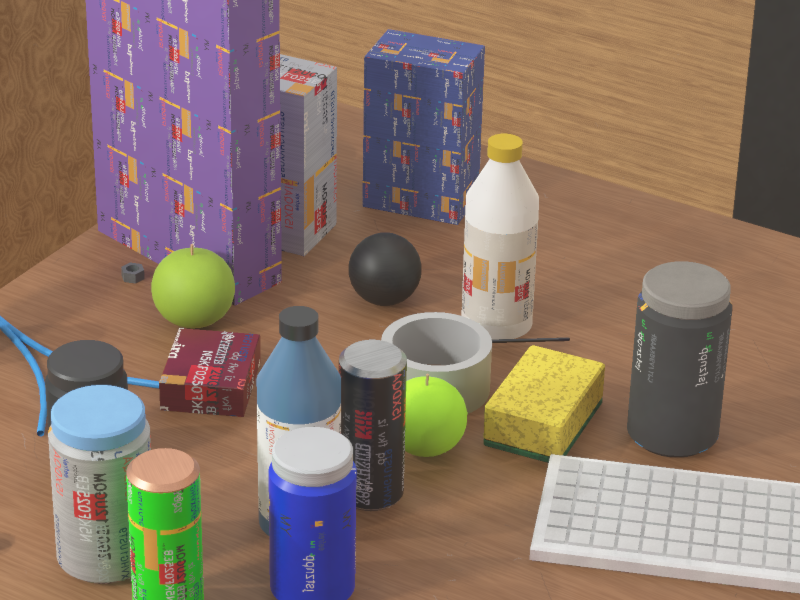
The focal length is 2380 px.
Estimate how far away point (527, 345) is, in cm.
211.9
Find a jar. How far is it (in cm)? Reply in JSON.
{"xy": [679, 359], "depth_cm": 191.8}
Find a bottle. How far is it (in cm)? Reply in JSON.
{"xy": [501, 243], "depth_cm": 207.3}
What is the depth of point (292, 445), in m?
1.75
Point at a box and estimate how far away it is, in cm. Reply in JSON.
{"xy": [422, 125], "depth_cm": 225.9}
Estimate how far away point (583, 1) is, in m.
4.95
